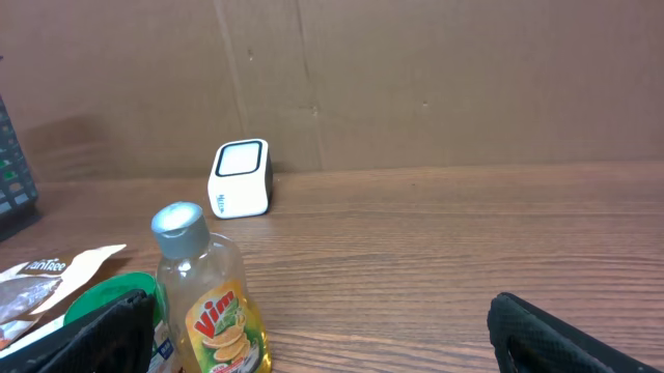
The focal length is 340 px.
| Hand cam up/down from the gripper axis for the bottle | Down |
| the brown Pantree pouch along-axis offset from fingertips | 0.231 meters |
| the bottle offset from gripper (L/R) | 0.080 meters left |
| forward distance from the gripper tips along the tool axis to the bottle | 0.098 meters |
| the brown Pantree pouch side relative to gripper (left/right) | Left |
